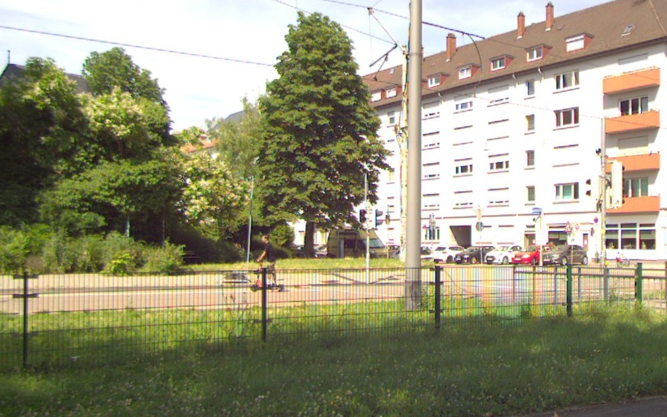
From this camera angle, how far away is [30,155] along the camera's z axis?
123 feet

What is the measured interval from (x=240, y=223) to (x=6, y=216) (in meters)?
14.3

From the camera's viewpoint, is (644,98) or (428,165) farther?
(428,165)

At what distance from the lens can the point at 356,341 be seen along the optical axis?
8354 millimetres

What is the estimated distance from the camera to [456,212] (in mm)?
59509

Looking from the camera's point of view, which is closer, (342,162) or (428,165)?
(342,162)

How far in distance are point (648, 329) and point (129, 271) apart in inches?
917

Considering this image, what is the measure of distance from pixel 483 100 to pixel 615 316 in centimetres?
4921

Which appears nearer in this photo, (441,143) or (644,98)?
(644,98)

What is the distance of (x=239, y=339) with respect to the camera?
27.1 ft

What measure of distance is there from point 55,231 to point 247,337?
23.7 metres

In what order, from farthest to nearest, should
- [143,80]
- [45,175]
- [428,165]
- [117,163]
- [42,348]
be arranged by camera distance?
[143,80]
[428,165]
[45,175]
[117,163]
[42,348]

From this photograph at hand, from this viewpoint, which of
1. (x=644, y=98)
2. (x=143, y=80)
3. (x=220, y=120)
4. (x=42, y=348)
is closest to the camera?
(x=42, y=348)

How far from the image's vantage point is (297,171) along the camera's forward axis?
42000mm

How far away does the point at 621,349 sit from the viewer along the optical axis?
7669 mm

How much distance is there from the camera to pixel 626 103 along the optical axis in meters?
46.1

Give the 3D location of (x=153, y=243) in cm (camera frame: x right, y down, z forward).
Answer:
(-878, 172, 3347)

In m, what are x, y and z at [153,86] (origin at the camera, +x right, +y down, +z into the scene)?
(-18.47, -12.21, 71.37)

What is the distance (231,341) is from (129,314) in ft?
18.1

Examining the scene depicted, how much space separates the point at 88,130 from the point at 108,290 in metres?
14.6

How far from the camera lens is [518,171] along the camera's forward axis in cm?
5379

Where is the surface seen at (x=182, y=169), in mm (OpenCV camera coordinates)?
(-7823, -1917, 35556)

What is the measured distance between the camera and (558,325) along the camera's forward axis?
9274 millimetres
